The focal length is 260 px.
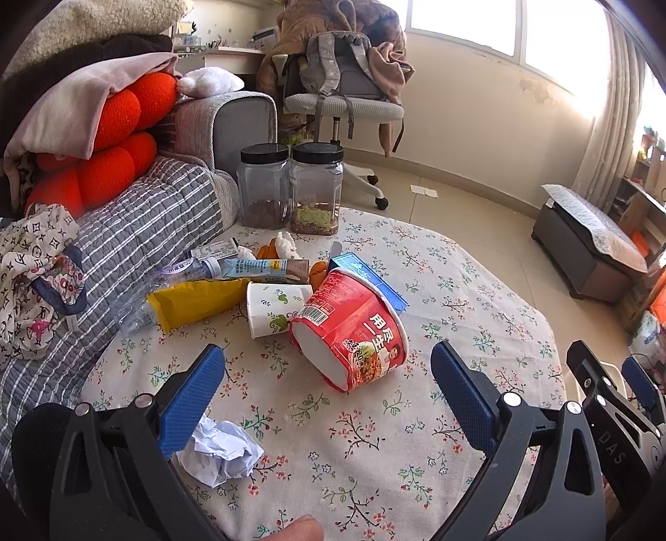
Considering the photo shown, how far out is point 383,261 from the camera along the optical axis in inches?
17.27

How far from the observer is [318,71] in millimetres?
834

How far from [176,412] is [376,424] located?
0.226 m

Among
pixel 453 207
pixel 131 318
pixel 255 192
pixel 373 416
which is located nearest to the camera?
pixel 373 416

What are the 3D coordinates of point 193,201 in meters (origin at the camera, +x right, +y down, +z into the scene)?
(-0.233, -0.129, 0.389)

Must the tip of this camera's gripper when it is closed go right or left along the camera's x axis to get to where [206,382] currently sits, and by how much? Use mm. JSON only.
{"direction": "left", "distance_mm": 49}

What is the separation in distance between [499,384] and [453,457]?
0.392ft

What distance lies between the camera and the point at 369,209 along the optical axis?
3.795ft

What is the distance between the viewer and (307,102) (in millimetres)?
771

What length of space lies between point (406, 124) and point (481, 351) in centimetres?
167.7

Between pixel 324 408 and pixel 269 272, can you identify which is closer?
pixel 324 408

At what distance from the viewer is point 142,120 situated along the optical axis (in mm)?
318

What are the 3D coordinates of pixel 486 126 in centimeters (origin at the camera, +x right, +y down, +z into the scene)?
(105.0, -99.4, 125.0)

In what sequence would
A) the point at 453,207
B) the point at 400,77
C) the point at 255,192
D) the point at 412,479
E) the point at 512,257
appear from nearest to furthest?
the point at 412,479, the point at 255,192, the point at 400,77, the point at 512,257, the point at 453,207

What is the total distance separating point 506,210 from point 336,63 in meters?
1.411

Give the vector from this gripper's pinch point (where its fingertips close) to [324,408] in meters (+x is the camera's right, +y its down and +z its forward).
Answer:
(-0.004, 0.106, 0.116)

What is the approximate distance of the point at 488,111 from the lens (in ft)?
3.862

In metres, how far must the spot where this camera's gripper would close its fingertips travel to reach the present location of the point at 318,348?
0.114

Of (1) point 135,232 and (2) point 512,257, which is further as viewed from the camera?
(2) point 512,257

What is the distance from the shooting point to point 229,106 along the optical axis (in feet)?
1.261

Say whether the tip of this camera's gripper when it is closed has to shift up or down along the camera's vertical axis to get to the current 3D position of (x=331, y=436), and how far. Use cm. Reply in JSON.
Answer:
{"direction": "down", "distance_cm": 12.7}

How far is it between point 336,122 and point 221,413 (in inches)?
47.46

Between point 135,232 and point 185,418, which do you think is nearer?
point 185,418

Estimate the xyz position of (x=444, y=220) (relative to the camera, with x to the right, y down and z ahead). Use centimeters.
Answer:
(57.8, -27.7, 116.9)

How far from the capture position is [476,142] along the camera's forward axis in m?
1.350

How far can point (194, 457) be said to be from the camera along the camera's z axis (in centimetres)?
15.9

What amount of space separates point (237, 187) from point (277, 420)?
428 millimetres
